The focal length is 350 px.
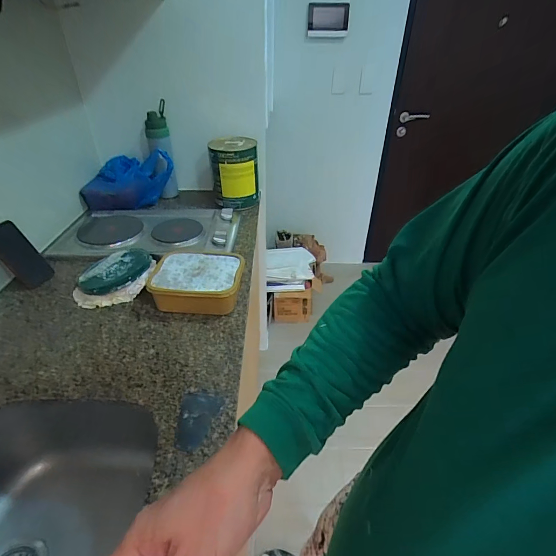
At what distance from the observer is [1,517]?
628 mm

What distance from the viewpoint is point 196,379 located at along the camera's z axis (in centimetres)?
63.6

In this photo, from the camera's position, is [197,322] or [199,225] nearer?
[197,322]

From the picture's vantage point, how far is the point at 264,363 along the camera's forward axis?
1.943m

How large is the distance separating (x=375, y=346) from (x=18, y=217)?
4.664ft

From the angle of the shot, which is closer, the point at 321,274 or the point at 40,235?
the point at 40,235

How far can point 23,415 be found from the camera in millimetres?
651

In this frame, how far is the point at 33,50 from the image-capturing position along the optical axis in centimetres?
107.7

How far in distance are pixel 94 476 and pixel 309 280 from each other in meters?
1.409

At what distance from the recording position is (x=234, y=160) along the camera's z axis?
1.114m

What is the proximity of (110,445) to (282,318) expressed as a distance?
4.507 feet

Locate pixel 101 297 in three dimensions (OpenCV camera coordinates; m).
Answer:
(-0.403, 0.045, 0.796)

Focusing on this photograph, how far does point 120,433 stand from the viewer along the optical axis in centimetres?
70.9

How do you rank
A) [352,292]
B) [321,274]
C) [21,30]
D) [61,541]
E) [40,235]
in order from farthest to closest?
[321,274], [40,235], [21,30], [61,541], [352,292]

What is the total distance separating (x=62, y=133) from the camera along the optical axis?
1.214m

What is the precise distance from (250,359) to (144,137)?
3.989 ft

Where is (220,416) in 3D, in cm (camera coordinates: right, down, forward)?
(-9.5, 22.8, 57.3)

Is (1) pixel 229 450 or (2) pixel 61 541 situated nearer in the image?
(1) pixel 229 450

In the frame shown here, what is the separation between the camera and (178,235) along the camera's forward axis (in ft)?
3.355

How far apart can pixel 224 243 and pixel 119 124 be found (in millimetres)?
620

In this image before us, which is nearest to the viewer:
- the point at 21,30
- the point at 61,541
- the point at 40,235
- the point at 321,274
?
the point at 61,541

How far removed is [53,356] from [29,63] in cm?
99.7

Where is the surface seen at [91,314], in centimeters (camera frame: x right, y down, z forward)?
(-41.7, 8.1, 77.8)
